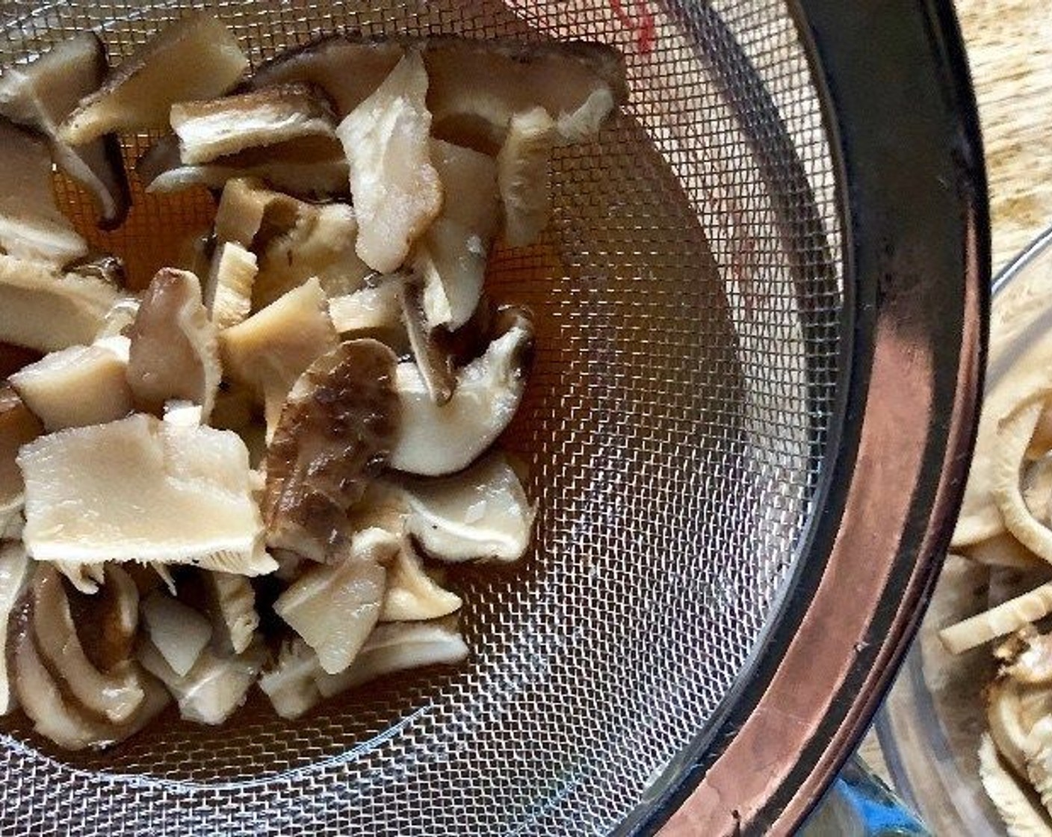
### open gripper how much for the sliced mushroom at x=467, y=82, in m?
0.016 m.

### Find the depth of the brown mushroom cap at x=329, y=448. Give it in m.
0.298 m.

### How wide do my fingers need to spread to hold the wet mushroom slice at x=143, y=496, in m?
0.022 m.

### what is distance of the wet mushroom slice at x=143, y=496 to the camera
Give it in m.
0.295 m.

### Can you estimate how wide the brown mushroom cap at x=329, y=448 actually is, in m?
0.016 m.

### Measure the sliced mushroom at x=467, y=82 for me, longest side. Give it in m.
0.057 m.

### How far is the wet mushroom slice at x=143, y=496 from the sliced mushroom at x=467, y=82, in m?
0.082 m.

### Compute the real length of the brown mushroom cap at x=329, y=448. Give it in m.
0.034 m.

